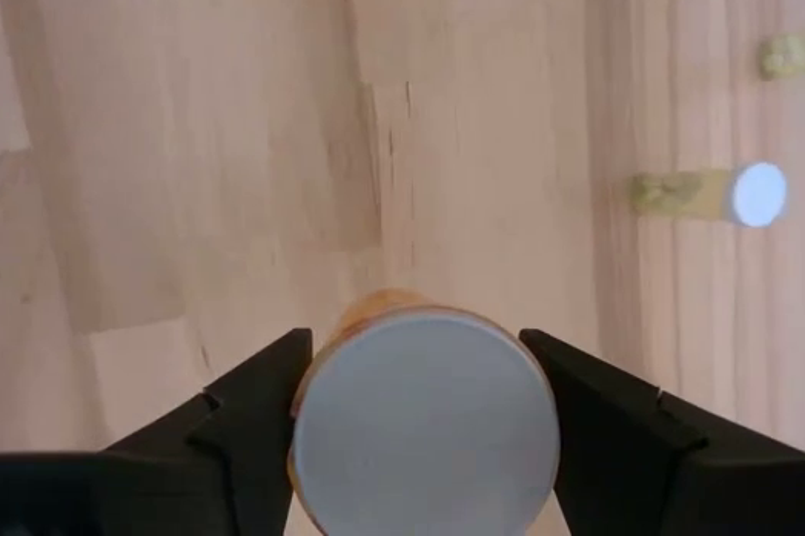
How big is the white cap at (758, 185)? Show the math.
Physical size ≈ 2.6 cm
Edge pixels: (758, 163), (758, 226)
Size in pixels = 226 − 163 = 63 px
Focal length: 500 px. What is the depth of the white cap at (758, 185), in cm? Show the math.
Distance = focal length × physical size ÷ size in pixels = 500 × 2.6 ÷ 63 = 20.6 cm
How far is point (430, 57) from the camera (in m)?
0.227
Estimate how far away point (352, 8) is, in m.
0.217
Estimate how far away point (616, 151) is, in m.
0.253
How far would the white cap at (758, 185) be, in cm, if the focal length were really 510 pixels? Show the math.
Distance = focal length × physical size ÷ size in pixels = 510 × 2.6 ÷ 63 = 21.0 cm
